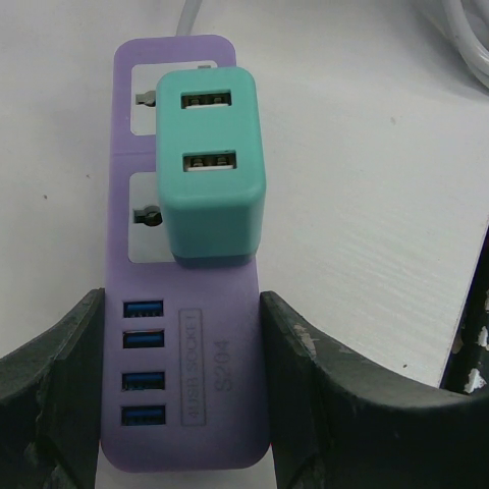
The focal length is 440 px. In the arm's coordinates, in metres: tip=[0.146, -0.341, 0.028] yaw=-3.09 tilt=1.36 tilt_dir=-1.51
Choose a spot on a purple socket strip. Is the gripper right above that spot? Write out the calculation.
Purple socket strip: pixel (210, 433)
Where the gripper would land: (188, 301)
Gap right in the image ≈ 0.007 m
Gap up in the image ≈ -0.042 m
Image right, in the arm's axes = (cos(yaw), sin(yaw)) = (cos(-3.09), sin(-3.09)) = (-0.999, -0.052)
Image up, in the arm's axes = (-sin(yaw), cos(yaw)) = (0.052, -0.999)
Move = gap right × image right + gap up × image up = 0.007 × (-0.999, -0.052) + (-0.042) × (0.052, -0.999) = (-0.009, 0.042) m
Target = tip + move = (0.146, -0.341) + (-0.009, 0.042) = (0.137, -0.299) m
Length of the move = √((-0.009)² + 0.042²) = 0.043 m
Lined up (within 0.02 m)? 0.043 ≥ 0.02, so no
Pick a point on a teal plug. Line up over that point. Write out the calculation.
Teal plug: pixel (210, 140)
Where the gripper would land: (188, 301)
Gap right in the image ≈ 0.009 m
Gap up in the image ≈ 0.017 m
Image right, in the arm's axes = (cos(yaw), sin(yaw)) = (cos(-3.09), sin(-3.09)) = (-0.999, -0.052)
Image up, in the arm's axes = (-sin(yaw), cos(yaw)) = (0.052, -0.999)
Move = gap right × image right + gap up × image up = 0.009 × (-0.999, -0.052) + 0.017 × (0.052, -0.999) = (-0.008, -0.017) m
Target = tip + move = (0.146, -0.341) + (-0.008, -0.017) = (0.138, -0.358) m
Length of the move = √((-0.008)² + (-0.017)²) = 0.019 m
Lined up before the move (within 0.02 m)? 0.019 < 0.02, so yes
